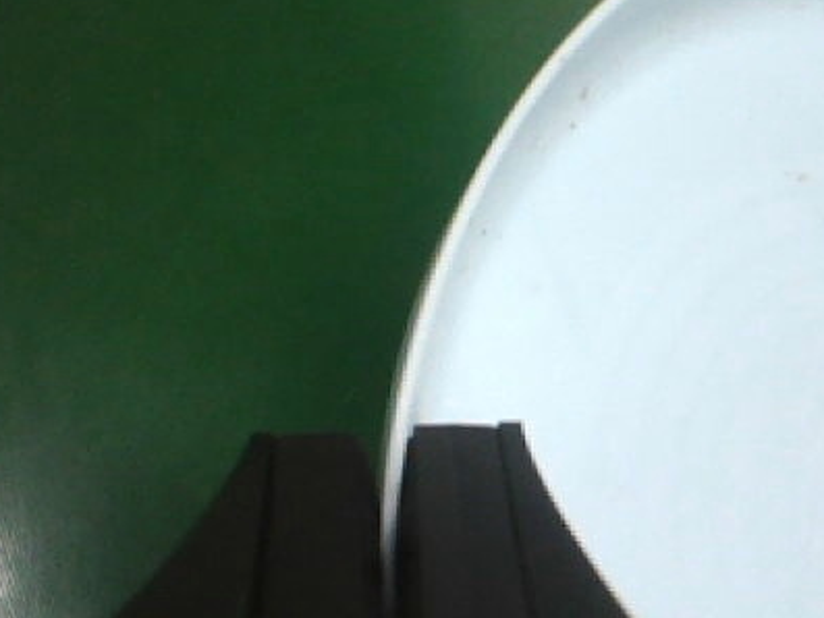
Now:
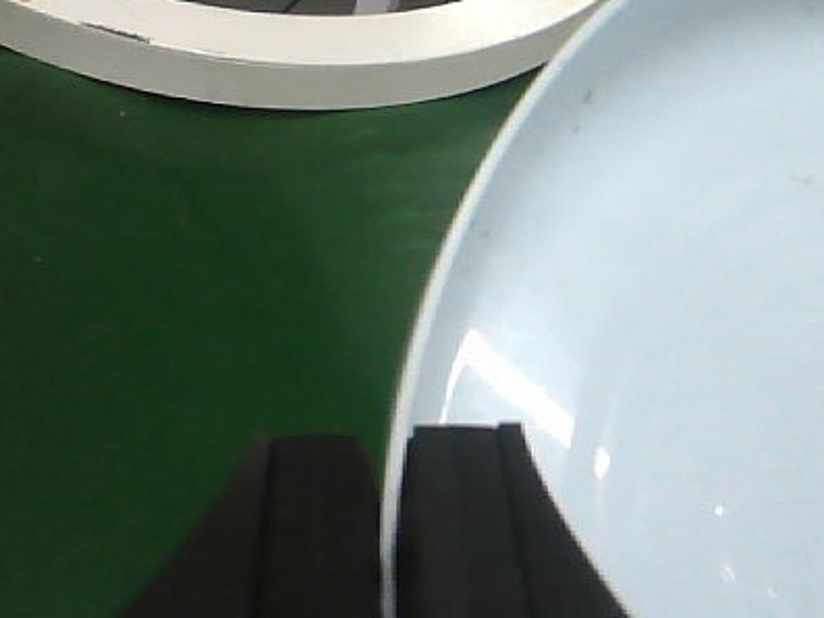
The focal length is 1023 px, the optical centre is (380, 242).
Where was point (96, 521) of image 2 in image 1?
[110, 264]
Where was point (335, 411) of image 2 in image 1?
[457, 124]
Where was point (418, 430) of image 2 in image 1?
on the gripper
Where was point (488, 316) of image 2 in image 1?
moved
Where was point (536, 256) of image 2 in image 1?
moved
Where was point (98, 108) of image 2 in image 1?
out of view
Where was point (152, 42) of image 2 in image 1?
out of view
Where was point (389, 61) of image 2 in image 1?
out of view
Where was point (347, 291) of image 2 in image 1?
out of view
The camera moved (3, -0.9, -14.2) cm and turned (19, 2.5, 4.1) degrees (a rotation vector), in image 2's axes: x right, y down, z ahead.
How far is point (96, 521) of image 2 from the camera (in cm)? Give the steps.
Match in image 1: (110, 264)
Lens distortion: small
With the camera's turn undone = (110, 264) rotated by (-19, -2.5, -4.1) degrees = (56, 645)
Disparity in y = 645 - 521 = 124 px
Pixels from centre = 645 - 242 = 403 px
Depth = (focal length * move down - pixels from centre * move ahead) / disparity = (1023 * (-0.9) - 403 * (-14.2)) / 124 = (-920.7 - (-5722.6)) / 124 = 4801.9 / 124 = 38.7 cm
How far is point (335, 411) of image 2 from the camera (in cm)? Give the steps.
Match in image 1: (457, 124)
Lens distortion: small
With the camera's turn undone = (457, 124) rotated by (-19, -2.5, -4.1) degrees = (416, 463)
Disparity in x = 416 - 335 = 81 px
Pixels from centre = 416 - 380 = 36 px
Depth = (focal length * move right - pixels from centre * move ahead) / disparity = (1023 * 3 - 36 * (-14.2)) / 81 = (3069 - (-511.2)) / 81 = 3580.2 / 81 = 44.2 cm
